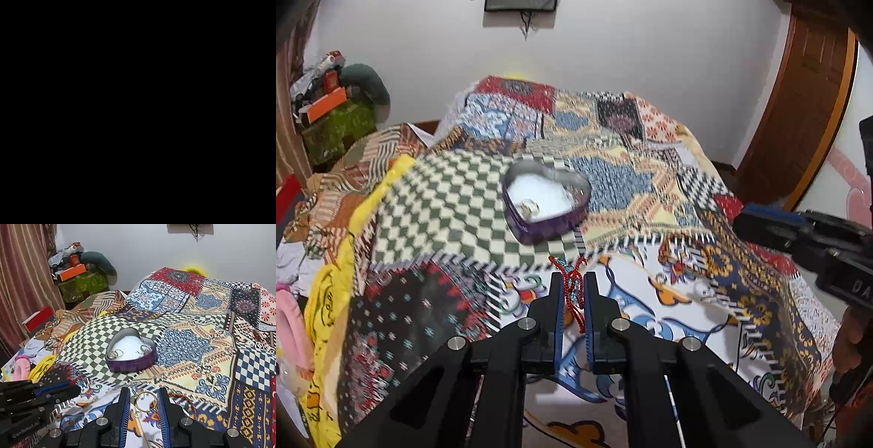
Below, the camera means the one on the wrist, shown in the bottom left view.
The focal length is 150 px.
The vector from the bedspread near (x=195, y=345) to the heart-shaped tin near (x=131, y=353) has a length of 0.138 meters.
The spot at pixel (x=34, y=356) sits 0.712 meters from the camera.
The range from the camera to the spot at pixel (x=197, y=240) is 1.095 meters.
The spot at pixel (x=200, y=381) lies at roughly 0.214 meters from the camera.
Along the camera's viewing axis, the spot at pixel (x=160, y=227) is 1.174 meters out.
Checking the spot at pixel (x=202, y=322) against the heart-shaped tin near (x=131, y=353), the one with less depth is the heart-shaped tin near (x=131, y=353).
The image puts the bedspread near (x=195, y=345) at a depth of 0.311 meters.
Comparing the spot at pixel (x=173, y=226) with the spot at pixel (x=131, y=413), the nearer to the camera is the spot at pixel (x=131, y=413).
